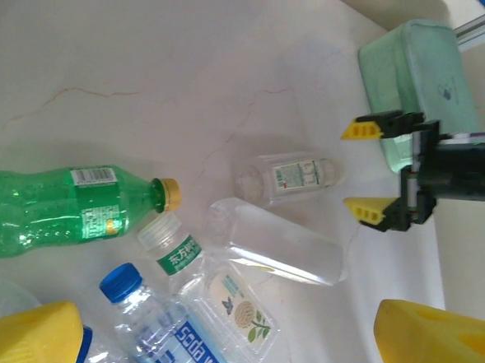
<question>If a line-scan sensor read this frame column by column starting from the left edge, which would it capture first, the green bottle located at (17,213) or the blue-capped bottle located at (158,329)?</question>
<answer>the green bottle</answer>
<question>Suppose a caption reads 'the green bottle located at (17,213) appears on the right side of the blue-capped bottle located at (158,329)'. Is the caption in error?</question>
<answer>yes</answer>
